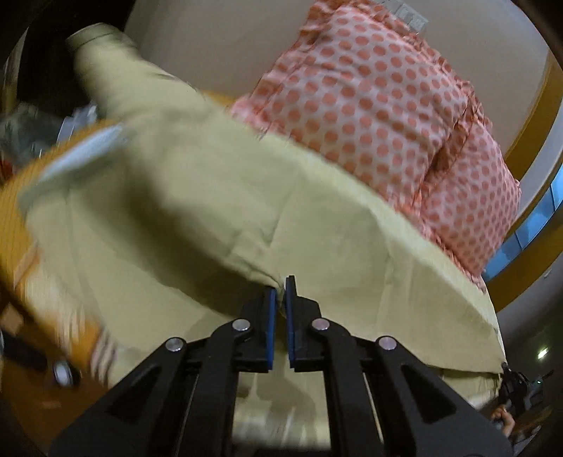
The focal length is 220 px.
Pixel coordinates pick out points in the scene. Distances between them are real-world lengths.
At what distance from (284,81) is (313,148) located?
0.559 feet

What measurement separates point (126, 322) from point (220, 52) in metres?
0.661

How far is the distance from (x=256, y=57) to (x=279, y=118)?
0.766 feet

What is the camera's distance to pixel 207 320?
0.358ft

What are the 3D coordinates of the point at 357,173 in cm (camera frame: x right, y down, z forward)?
(17.3, -12.7, 44.5)

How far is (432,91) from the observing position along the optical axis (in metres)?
0.336

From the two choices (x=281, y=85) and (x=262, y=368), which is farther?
(x=281, y=85)

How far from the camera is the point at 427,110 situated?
0.365 meters

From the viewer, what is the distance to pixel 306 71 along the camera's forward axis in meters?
0.364

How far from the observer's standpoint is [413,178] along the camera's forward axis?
441mm

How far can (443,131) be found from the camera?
386 millimetres

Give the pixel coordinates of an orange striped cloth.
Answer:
[46,281]

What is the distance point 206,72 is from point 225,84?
0.255ft

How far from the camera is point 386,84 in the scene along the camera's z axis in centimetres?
35.0

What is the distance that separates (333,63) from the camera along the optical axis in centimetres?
34.7

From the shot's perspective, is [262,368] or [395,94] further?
[395,94]

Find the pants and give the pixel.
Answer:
(197, 197)

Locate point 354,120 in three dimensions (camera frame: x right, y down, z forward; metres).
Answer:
(0.157, -0.233, 0.391)
